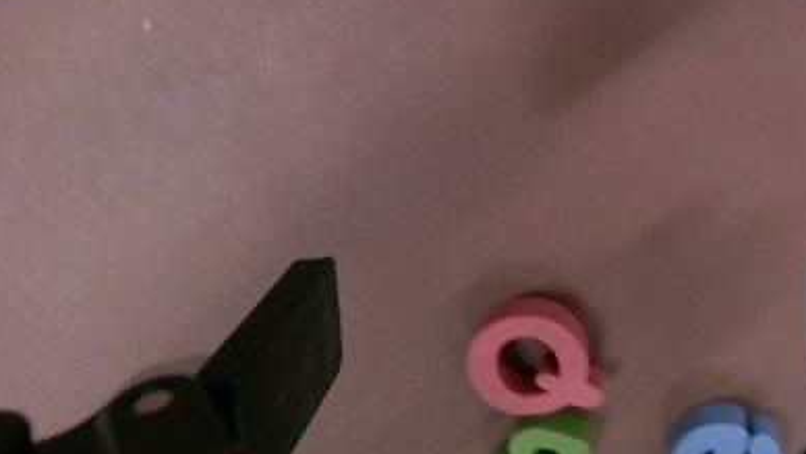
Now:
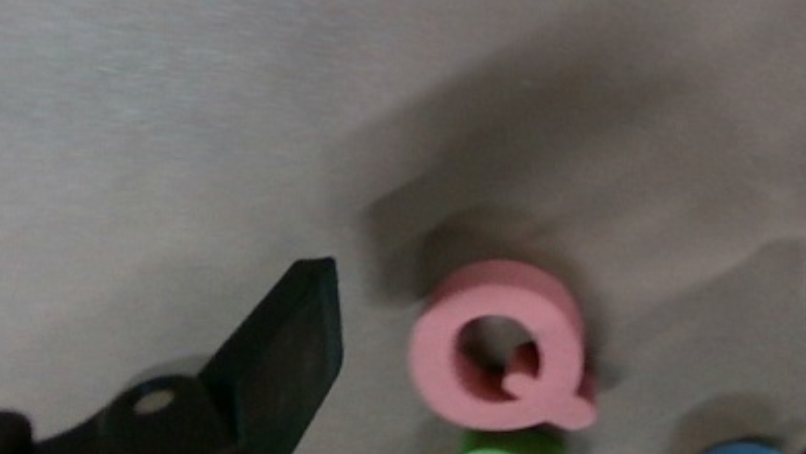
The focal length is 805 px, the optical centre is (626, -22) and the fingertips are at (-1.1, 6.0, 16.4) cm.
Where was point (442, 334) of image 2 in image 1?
[489, 352]
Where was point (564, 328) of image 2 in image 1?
[573, 341]
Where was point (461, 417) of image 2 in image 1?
[509, 408]
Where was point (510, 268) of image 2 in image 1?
[530, 302]
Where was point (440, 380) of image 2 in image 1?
[491, 384]
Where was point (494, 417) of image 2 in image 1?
[532, 406]
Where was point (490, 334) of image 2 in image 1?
[523, 350]
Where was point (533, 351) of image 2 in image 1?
[553, 358]
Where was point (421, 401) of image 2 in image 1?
[481, 399]
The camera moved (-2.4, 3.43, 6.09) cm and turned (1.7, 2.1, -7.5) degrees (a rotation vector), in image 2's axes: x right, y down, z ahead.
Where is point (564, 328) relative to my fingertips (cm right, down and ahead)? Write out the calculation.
Same point in image 1: (573, 341)
Lens distortion: small
Without the rotation = (573, 341) rotated by (-1.7, -2.1, 7.5) degrees = (493, 359)
Shift in x = 493 - 564 = -71 px
Pixels from centre = 493 - 626 = -133 px
Depth = (focal length * move right - pixels from centre * move ahead) / shift = (805 * (-2.4) - (-133) * 6.09) / (-71) = (-1932 - (-809.97)) / (-71) = -1122.03 / (-71) = 15.8 cm
Right of the camera = (x - centre x) * depth / focal length = (564 - 626) * 15.8 / 805 = -1.2 cm
Down from the camera = (y - centre y) * depth / focal length = (328 - (-22)) * 15.8 / 805 = 6.9 cm
From the fingertips = (right, down, depth) - fingertips = (-1.2, 6.9, 15.8) - (-1.1, 6.0, 16.4) = (-0.1, 0.9, -0.6) cm
If I closed now, would that point be between the fingertips? yes
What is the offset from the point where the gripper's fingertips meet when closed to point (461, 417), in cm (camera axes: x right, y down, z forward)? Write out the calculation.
Same point in image 1: (509, 408)
Lens distortion: small
Without the rotation = (509, 408) rotated by (-1.7, -2.1, 7.5) degrees = (418, 421)
Shift in x = 418 - 461 = -43 px
Pixels from centre = 418 - 626 = -208 px
Depth = (focal length * move right - pixels from centre * move ahead) / shift = (805 * (-2.4) - (-208) * 6.09) / (-43) = (-1932 - (-1266.72)) / (-43) = -665.28 / (-43) = 15.5 cm
Right of the camera = (x - centre x) * depth / focal length = (461 - 626) * 15.5 / 805 = -3.2 cm
Down from the camera = (y - centre y) * depth / focal length = (417 - (-22)) * 15.5 / 805 = 8.5 cm
From the fingertips = (right, down, depth) - fingertips = (-3.2, 8.5, 15.5) - (-1.1, 6.0, 16.4) = (-2.1, 2.5, -0.9) cm
If I closed now, would that point be between the fingertips? no
